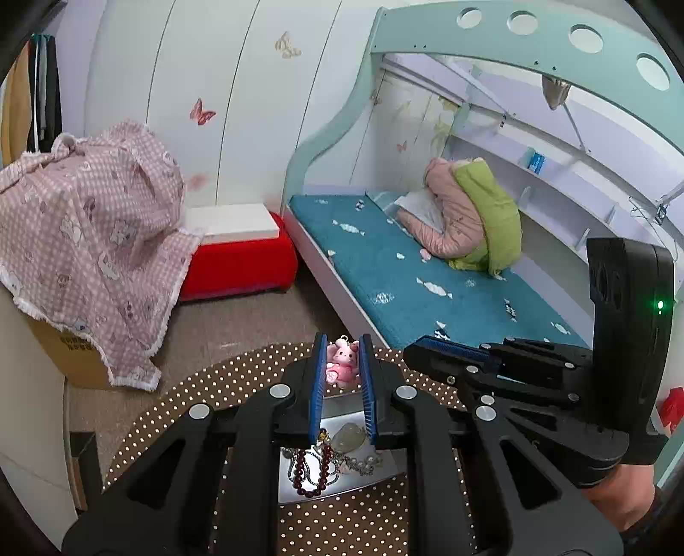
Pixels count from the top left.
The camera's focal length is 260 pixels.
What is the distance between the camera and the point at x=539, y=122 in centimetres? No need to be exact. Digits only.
108
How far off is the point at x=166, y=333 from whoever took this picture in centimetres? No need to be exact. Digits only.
99
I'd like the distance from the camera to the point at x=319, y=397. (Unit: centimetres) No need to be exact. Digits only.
8
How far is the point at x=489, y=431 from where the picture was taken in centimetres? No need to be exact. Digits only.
6
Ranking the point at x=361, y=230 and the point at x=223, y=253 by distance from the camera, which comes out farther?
point at x=361, y=230
